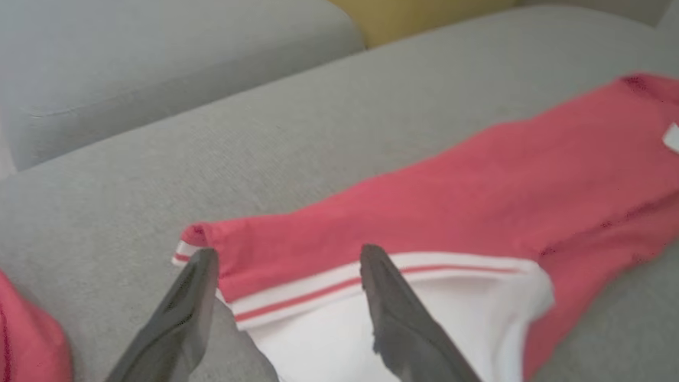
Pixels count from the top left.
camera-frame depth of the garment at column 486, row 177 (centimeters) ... 25.4
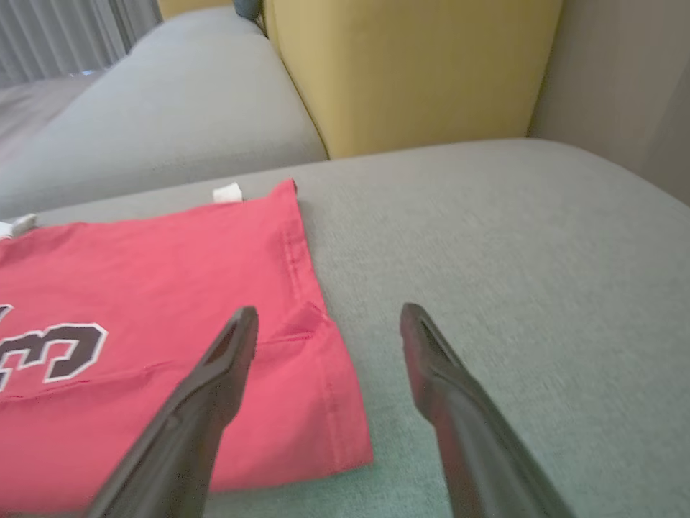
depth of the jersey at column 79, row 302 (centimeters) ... 23.0
